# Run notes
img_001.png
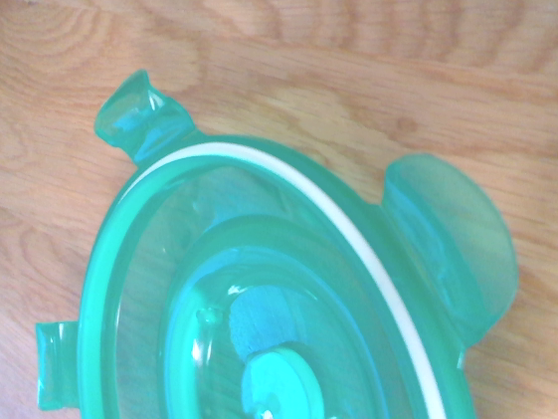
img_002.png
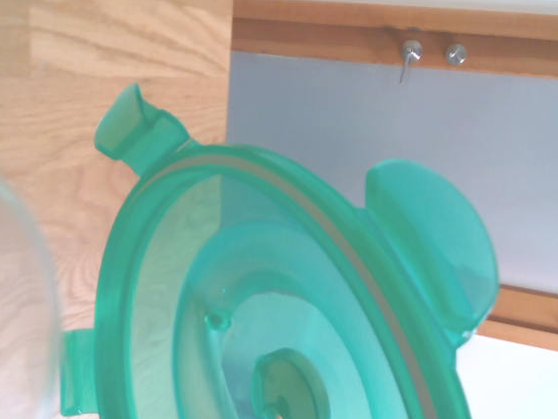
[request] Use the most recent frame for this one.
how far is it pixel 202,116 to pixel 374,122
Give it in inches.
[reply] 53.2 inches.
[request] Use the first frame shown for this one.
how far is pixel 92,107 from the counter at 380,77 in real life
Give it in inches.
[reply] 5.3 inches.
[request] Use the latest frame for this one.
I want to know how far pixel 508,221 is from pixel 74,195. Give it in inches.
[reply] 59.8 inches.
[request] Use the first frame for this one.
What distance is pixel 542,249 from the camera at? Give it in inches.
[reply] 5.5 inches.
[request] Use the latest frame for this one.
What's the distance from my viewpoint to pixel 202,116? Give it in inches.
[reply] 20.9 inches.
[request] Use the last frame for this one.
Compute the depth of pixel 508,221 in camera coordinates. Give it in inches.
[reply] 66.5 inches.
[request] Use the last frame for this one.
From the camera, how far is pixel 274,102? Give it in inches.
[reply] 76.9 inches.
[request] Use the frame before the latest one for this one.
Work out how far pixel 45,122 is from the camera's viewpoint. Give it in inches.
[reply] 10.6 inches.
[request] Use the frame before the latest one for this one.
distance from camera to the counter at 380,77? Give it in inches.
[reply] 6.5 inches.
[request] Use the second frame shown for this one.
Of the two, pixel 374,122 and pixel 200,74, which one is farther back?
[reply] Pixel 374,122.
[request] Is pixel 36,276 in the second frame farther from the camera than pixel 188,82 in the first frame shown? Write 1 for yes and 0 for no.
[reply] 1
